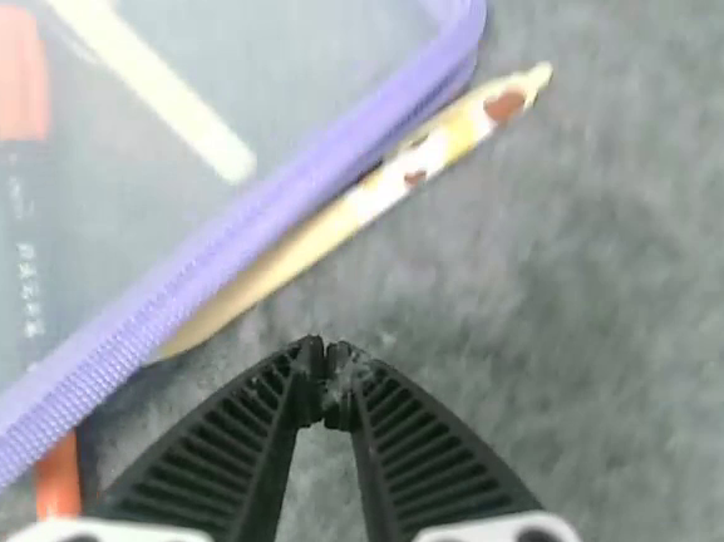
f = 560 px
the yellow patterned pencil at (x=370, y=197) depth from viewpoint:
16.1 cm
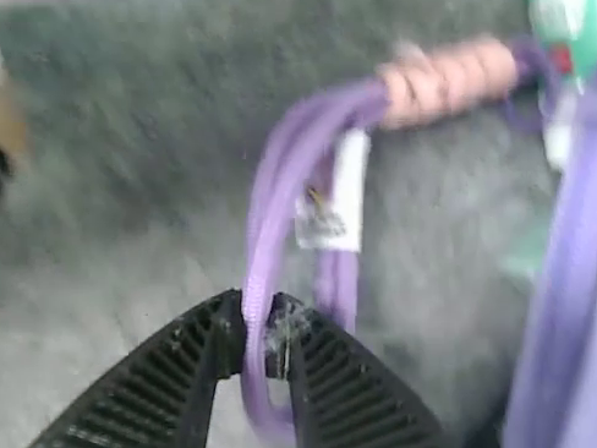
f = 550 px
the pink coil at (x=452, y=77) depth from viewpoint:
13.8 cm
